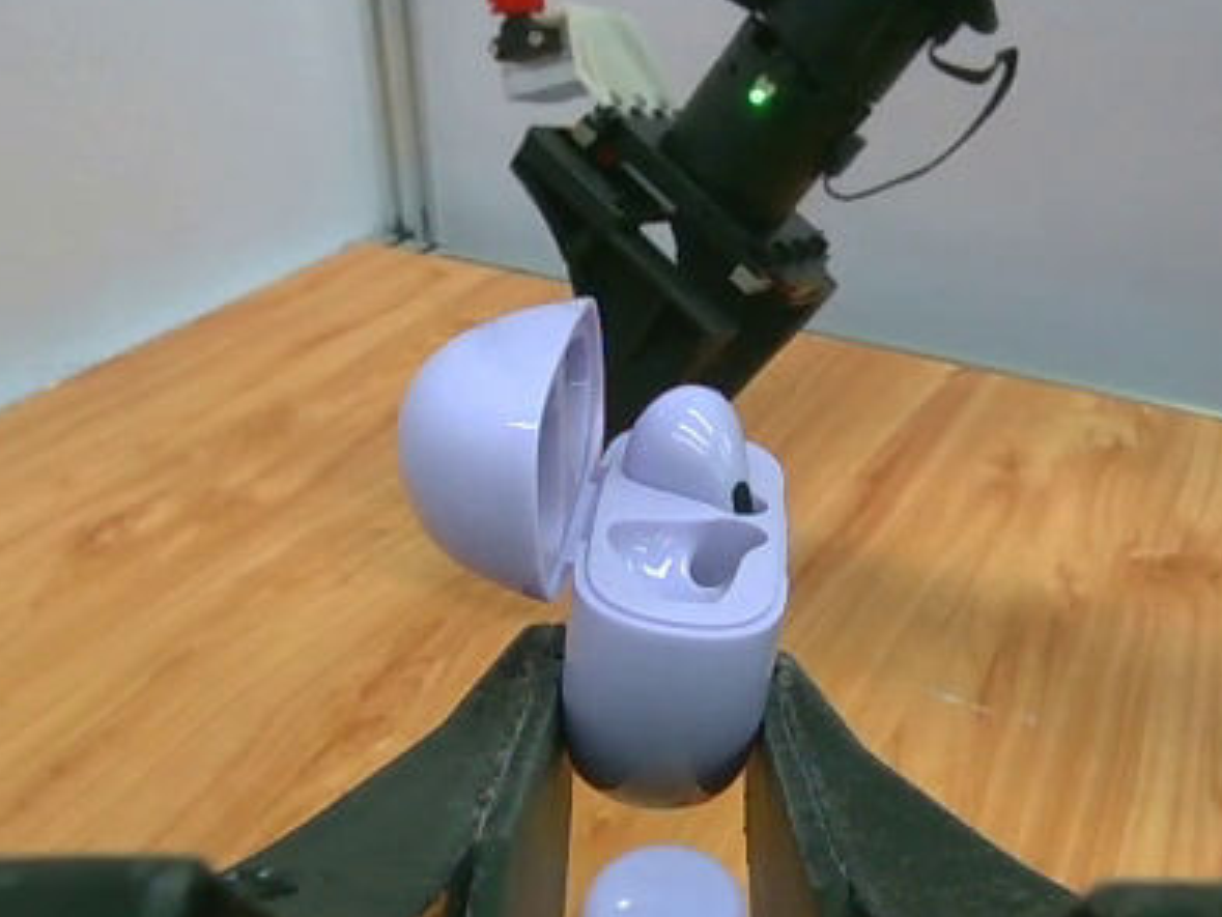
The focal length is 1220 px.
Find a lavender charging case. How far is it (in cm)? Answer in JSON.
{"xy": [679, 579], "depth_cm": 11.7}
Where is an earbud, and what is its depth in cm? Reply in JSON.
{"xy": [685, 449], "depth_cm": 12.8}
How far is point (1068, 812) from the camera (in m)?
0.411
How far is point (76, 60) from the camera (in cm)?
68.7
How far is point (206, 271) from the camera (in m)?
0.812
